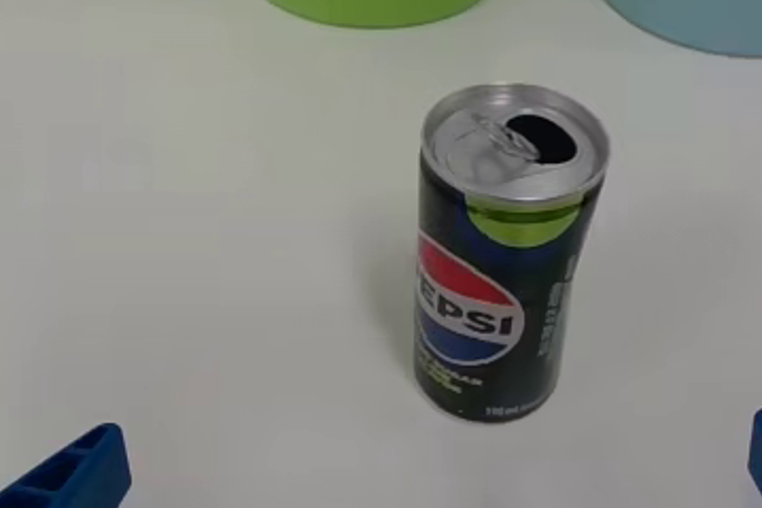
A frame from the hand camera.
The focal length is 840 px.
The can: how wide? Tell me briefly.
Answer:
About 4.7 cm across.
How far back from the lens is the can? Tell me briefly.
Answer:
Roughly 23.0 cm from the viewpoint.
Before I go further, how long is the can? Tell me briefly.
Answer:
It's 10.9 cm long.
